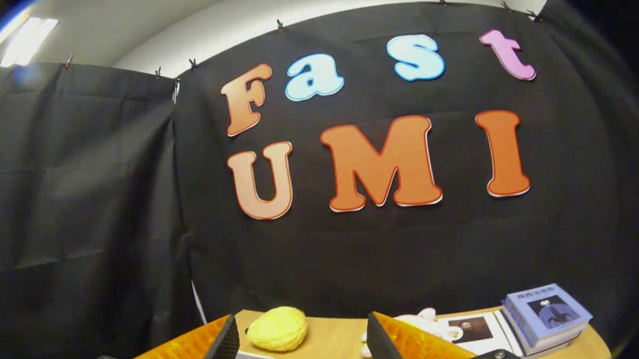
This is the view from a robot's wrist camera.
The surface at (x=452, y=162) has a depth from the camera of 0.72 meters.
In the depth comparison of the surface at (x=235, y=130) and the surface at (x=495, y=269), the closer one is the surface at (x=495, y=269).
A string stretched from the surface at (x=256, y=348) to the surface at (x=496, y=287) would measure 0.78 meters.
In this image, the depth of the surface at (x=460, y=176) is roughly 0.71 meters.
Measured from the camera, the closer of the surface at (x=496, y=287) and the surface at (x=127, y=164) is the surface at (x=496, y=287).
